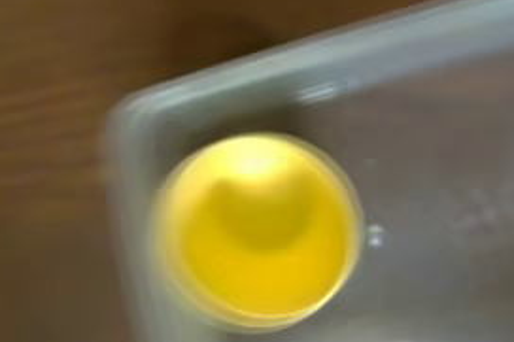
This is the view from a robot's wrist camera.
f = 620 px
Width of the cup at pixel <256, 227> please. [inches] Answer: Maybe 3.2 in.
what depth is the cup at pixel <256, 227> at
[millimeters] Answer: The depth is 270 mm.
